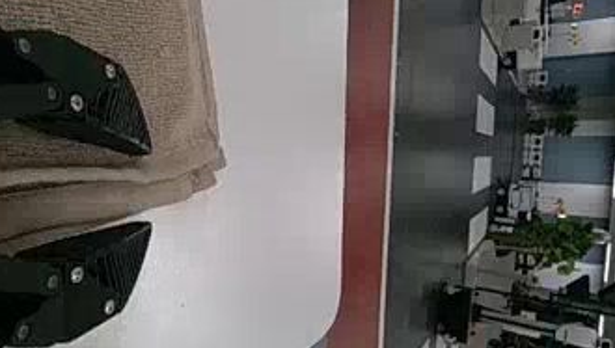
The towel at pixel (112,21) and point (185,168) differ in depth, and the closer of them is the towel at pixel (112,21).
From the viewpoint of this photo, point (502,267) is 8.2 m away.
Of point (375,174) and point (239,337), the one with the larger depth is point (375,174).
